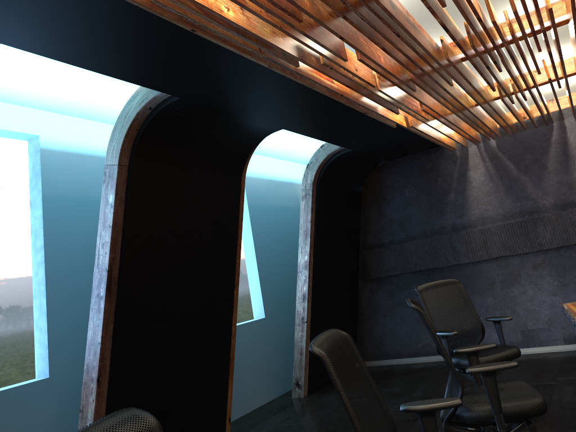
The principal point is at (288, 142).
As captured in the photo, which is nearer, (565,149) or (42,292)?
(42,292)

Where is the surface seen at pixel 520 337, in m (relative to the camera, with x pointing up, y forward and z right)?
(-2.66, 6.71, 3.16)

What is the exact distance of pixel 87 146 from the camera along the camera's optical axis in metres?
5.34

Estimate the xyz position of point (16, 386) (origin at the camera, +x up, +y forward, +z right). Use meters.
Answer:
(-2.01, 4.07, -2.24)

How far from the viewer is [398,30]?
3.30 meters

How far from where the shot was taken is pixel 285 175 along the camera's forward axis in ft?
28.6

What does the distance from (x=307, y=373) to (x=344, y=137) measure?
323 cm

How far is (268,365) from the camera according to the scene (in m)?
6.82

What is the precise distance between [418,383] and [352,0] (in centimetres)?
517

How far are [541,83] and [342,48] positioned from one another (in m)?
3.15

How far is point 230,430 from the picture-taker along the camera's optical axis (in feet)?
18.4

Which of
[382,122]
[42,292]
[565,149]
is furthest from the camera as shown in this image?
[565,149]

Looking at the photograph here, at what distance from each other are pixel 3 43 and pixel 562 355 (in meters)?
6.90

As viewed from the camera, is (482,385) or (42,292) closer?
(482,385)

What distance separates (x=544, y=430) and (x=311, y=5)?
12.5 ft

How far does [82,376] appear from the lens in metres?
4.54

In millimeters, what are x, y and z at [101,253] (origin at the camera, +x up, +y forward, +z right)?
(-914, 4047, -1530)

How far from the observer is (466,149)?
24.4 ft

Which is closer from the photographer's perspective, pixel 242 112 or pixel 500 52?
pixel 500 52

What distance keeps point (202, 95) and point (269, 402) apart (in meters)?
4.63

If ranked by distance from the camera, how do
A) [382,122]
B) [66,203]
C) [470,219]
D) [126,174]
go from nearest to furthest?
[126,174] → [66,203] → [382,122] → [470,219]

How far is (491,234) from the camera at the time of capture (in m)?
7.06

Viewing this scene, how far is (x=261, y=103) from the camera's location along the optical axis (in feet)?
14.5
